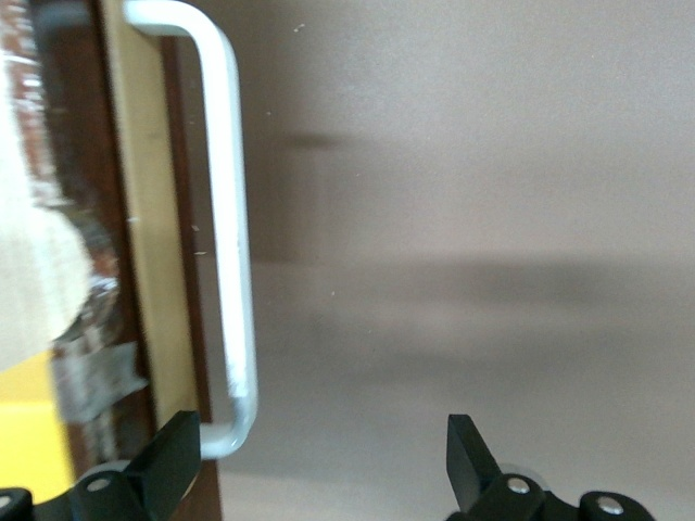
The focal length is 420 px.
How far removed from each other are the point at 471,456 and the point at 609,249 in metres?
0.21

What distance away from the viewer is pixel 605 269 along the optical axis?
269mm

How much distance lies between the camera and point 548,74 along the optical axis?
0.812 feet

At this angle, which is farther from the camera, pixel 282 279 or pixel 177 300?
pixel 282 279

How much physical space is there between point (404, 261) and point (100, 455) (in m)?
0.20

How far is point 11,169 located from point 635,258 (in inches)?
13.47

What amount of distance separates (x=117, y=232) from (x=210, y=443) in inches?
3.54

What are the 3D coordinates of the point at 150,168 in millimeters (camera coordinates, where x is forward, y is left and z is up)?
(148, 71, 34)

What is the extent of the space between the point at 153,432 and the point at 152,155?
0.10m

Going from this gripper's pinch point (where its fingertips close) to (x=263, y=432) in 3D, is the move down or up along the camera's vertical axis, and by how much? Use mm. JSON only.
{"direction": "down", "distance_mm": 73}

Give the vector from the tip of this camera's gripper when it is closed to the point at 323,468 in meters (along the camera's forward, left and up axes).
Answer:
(0.174, 0.012, -0.102)

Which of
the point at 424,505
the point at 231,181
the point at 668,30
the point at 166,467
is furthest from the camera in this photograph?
the point at 424,505

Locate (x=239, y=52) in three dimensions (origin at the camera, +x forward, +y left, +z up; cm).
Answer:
(27.1, 7.2, 13.8)

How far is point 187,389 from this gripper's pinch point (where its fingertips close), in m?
0.06

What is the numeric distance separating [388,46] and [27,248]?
224mm

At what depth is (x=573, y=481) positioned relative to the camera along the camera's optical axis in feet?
1.01

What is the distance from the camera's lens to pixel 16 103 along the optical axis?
0.11 meters

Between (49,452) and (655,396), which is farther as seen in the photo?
(655,396)

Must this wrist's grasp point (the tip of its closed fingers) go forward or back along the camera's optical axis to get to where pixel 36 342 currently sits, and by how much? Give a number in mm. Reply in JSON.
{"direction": "forward", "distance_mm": 39}

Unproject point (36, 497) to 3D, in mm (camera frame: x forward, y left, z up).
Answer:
(163, 123, -91)

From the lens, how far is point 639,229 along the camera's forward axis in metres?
0.26

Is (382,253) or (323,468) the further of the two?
(323,468)

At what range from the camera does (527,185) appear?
10.39 inches

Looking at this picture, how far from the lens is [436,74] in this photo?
0.26 meters

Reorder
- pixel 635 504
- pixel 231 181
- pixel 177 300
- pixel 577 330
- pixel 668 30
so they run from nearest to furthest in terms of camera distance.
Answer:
pixel 635 504 → pixel 231 181 → pixel 177 300 → pixel 668 30 → pixel 577 330

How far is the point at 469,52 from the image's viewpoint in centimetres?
25.1

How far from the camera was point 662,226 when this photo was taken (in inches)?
10.13
